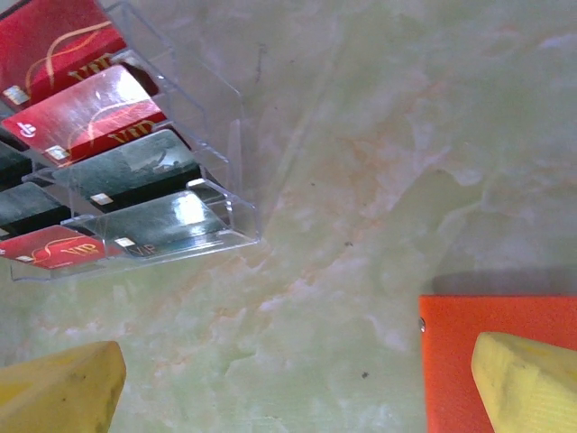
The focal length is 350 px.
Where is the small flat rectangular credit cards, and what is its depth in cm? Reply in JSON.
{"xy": [86, 126], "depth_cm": 18.1}
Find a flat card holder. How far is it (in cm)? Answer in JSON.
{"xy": [446, 380], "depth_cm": 16.2}
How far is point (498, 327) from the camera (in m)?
0.15
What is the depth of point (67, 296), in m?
0.28
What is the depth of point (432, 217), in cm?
18.6
